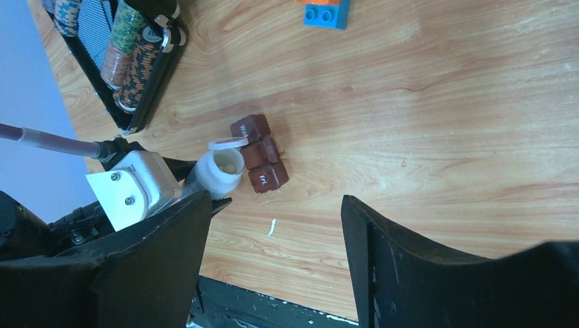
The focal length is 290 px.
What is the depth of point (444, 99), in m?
0.225
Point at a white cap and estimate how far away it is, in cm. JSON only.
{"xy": [224, 143], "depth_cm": 29.6}
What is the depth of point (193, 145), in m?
0.428
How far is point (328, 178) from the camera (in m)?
0.307
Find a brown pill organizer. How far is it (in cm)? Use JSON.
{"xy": [264, 164], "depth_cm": 32.6}
